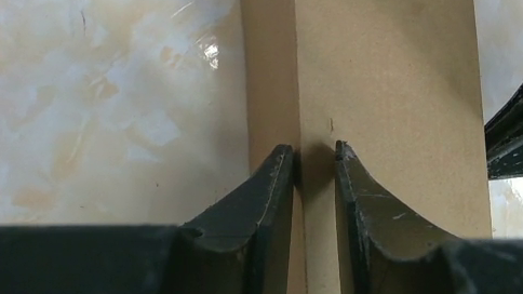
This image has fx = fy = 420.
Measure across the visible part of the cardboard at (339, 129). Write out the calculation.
Physical span ≈ 10.2 cm
Endpoints: (249, 136), (482, 118)
Apparent span = √((482 - 249)² + (136 - 118)²) = 234 px
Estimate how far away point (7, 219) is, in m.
0.147
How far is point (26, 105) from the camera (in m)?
0.153
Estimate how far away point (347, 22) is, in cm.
15.7
